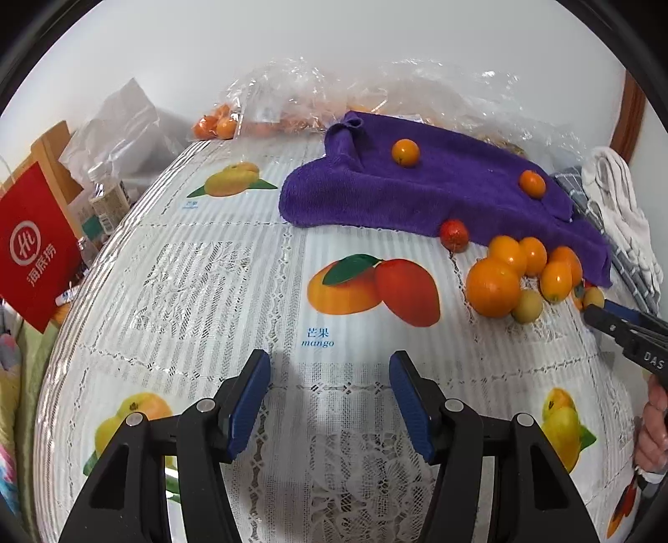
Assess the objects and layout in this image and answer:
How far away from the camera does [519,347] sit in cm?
13.2

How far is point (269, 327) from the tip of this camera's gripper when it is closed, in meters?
0.035

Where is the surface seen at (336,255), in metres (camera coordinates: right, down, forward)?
(0.005, -0.023, 0.169)

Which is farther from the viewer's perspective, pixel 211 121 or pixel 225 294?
pixel 211 121

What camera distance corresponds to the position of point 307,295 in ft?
0.487

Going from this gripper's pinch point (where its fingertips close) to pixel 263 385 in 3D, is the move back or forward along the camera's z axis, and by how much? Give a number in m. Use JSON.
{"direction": "back", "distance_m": 0.032}

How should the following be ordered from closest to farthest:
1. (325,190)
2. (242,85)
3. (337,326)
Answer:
(337,326)
(325,190)
(242,85)

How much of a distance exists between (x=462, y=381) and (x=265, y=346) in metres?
0.107

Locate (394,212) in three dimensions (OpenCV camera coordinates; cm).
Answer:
(4.7, -5.7, 17.8)

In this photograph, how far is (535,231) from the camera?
6.56 inches

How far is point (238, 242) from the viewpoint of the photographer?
0.565 feet

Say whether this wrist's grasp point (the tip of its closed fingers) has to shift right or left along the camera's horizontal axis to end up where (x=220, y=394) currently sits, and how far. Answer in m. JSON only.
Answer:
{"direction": "left", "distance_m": 0.038}

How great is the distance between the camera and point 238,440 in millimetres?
65

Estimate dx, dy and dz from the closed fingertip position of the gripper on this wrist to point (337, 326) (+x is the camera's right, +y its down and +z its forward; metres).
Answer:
(0.004, -0.015, 0.007)

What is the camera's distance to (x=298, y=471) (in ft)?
0.297

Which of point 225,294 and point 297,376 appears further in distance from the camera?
point 225,294

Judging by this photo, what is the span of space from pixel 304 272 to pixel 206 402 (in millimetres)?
101

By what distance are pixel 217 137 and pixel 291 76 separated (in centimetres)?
13.7

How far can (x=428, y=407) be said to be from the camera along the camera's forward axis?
0.237 feet

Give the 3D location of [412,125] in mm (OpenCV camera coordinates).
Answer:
(113, -224, 285)

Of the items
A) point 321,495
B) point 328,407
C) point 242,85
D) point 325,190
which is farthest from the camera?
point 242,85

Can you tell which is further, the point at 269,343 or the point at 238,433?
the point at 269,343

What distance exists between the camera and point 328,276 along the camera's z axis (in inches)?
6.22

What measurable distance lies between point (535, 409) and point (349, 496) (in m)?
0.119

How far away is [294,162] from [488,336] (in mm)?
243

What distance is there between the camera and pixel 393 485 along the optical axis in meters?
0.087

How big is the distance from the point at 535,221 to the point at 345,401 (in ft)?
0.683
